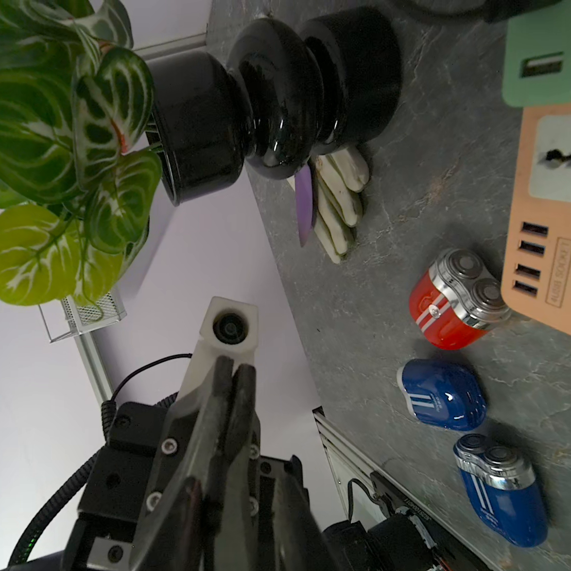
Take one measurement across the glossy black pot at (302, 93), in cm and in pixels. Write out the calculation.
Real span ≈ 17.8 cm
Edges: (155, 127), (399, 67)
Span in pixels = √((399 − 155)² + (127 − 67)²) = 251 px
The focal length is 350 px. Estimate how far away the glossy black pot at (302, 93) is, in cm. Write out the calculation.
Depth = focal length × real span ÷ span in pixels = 350 × 17.8 ÷ 251 = 24.8 cm
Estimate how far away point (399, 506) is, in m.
0.473
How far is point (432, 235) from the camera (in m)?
0.271
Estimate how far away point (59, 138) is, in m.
0.151
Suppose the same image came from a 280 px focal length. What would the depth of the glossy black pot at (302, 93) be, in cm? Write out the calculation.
Depth = focal length × real span ÷ span in pixels = 280 × 17.8 ÷ 251 = 19.9 cm
